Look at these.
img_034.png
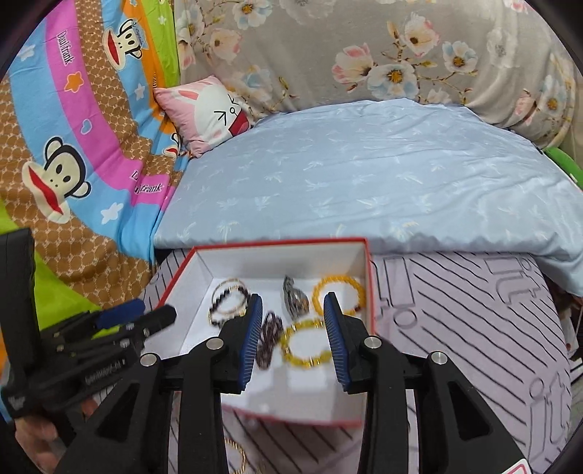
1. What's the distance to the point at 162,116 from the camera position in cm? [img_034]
Approximately 65.3 centimeters
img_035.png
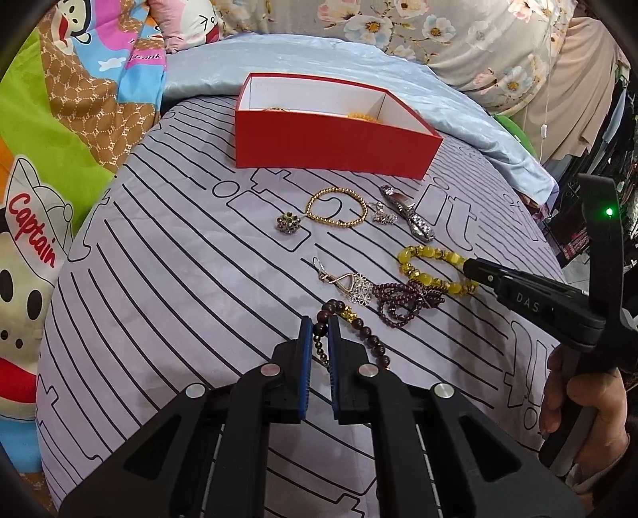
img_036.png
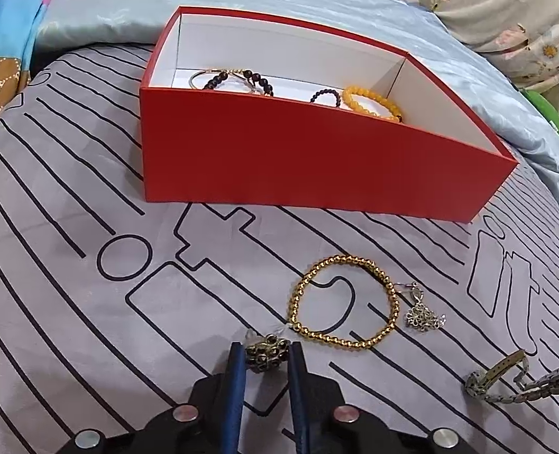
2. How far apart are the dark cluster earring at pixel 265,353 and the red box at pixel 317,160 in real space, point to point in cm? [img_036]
Approximately 9.2 centimeters
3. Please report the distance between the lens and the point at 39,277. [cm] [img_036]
Approximately 11.5 centimeters
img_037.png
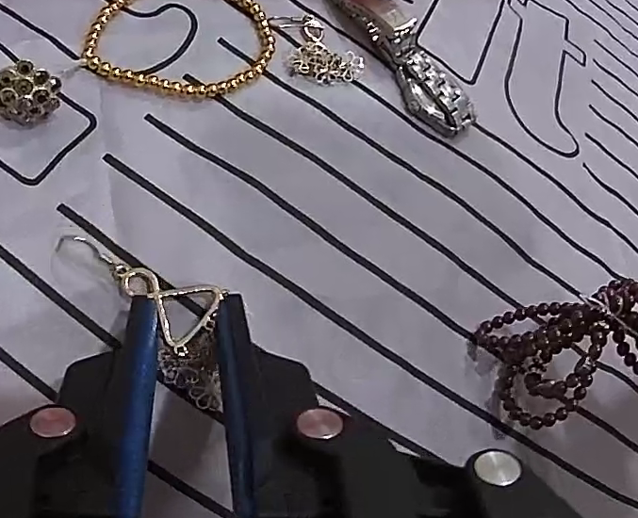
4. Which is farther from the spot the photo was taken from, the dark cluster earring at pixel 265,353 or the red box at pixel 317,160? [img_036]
The red box
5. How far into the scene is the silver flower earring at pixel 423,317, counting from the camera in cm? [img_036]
Approximately 15.5 centimeters
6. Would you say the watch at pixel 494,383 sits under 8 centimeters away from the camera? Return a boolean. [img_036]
False
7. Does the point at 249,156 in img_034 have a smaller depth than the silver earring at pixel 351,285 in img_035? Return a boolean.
False
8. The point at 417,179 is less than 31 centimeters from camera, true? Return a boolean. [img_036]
True
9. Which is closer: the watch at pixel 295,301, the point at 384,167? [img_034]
The watch at pixel 295,301
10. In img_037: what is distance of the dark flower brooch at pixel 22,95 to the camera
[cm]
Approximately 12.5 centimeters
